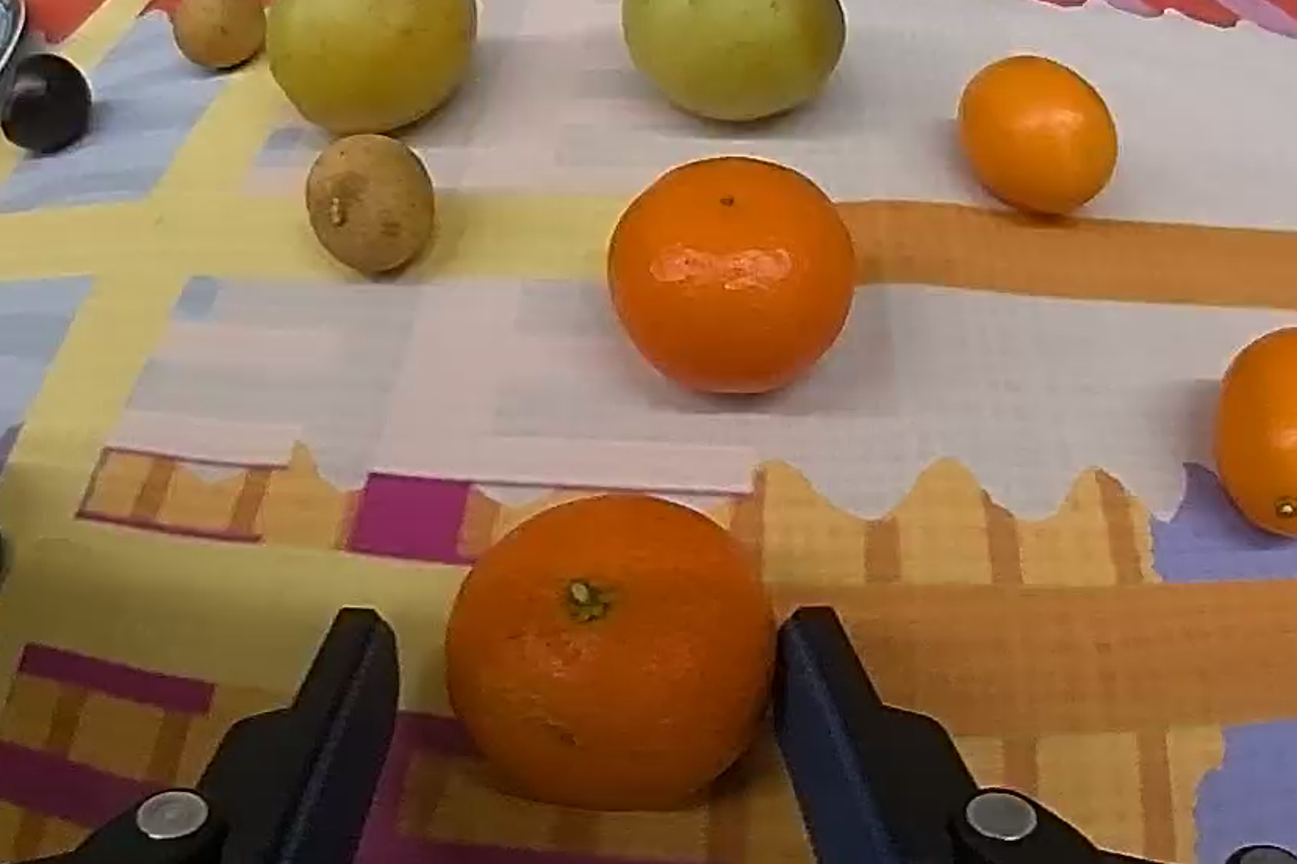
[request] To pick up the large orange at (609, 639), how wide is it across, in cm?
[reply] 3.9 cm.
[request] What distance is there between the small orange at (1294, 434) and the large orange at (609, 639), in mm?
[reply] 111 mm.
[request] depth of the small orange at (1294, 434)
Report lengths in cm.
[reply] 12.1 cm.
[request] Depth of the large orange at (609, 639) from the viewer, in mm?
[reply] 104 mm.
